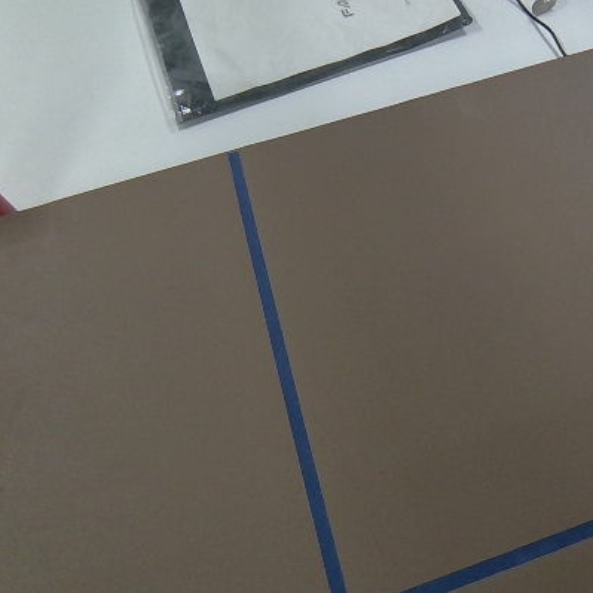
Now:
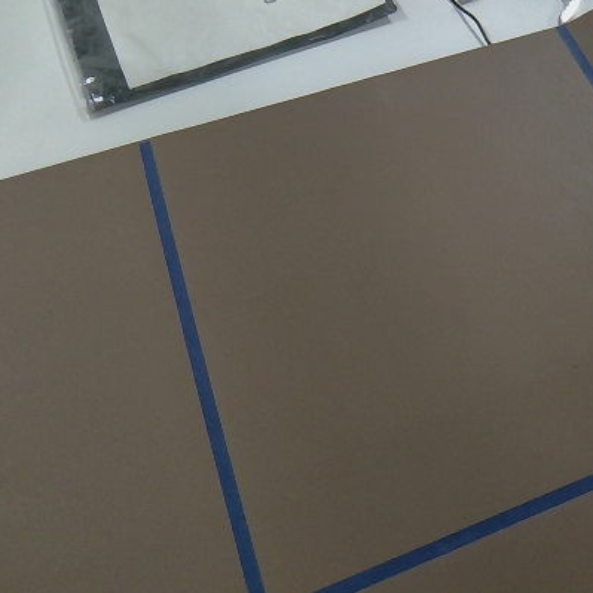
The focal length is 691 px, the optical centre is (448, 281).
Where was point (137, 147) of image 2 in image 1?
[225, 158]
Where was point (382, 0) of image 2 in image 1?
[458, 12]
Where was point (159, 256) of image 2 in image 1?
[247, 262]
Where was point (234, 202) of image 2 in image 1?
[317, 211]
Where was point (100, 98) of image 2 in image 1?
[188, 110]
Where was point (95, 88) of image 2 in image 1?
[184, 100]
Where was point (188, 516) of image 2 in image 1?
[274, 515]
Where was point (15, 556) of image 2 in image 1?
[112, 547]
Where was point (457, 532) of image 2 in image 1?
[536, 542]
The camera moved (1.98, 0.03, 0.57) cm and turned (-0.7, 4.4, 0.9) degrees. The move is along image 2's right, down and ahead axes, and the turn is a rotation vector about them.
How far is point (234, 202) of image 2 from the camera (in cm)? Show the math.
Same point in image 1: (317, 211)
Lens distortion: small
With the camera's turn undone = (317, 211) rotated by (0.7, -4.4, -0.9) degrees = (260, 204)
Shift in x = 260 − 234 = 26 px
Pixels from centre = 260 − 448 = -188 px
Depth = (focal length × move right − pixels from centre × move ahead) / shift = (691 × 1.98 − (-188) × 0.57) / 26 = (1368.18 − (-107.16)) / 26 = 1475.34 / 26 = 56.7 cm
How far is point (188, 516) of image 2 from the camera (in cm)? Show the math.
Same point in image 1: (274, 515)
Lens distortion: small
With the camera's turn undone = (274, 515) rotated by (0.7, -4.4, -0.9) degrees = (221, 514)
Shift in x = 221 − 188 = 33 px
Pixels from centre = 221 − 448 = -227 px
Depth = (focal length × move right − pixels from centre × move ahead) / shift = (691 × 1.98 − (-227) × 0.57) / 33 = (1368.18 − (-129.39)) / 33 = 1497.57 / 33 = 45.4 cm
